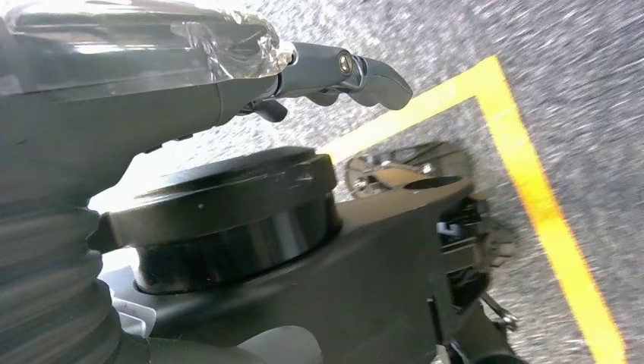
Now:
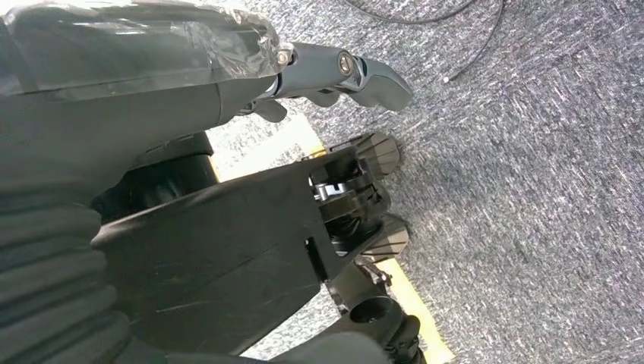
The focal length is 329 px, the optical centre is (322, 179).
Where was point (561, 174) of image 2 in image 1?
out of view
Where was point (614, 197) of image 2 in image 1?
out of view
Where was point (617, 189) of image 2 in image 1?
out of view
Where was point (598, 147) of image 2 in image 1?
out of view
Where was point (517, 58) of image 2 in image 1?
out of view
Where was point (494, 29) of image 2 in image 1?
out of view
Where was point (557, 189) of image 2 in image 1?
out of view
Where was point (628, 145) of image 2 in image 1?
out of view
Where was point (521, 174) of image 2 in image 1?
out of view
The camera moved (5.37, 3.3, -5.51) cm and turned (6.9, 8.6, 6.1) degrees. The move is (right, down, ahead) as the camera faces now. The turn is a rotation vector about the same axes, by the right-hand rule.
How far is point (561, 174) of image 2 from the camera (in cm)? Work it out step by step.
In image 1: out of view, so can't triangulate
Depth ≈ 48.7 cm
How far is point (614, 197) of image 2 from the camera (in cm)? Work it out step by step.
In image 1: out of view, so can't triangulate
Depth ≈ 47.4 cm
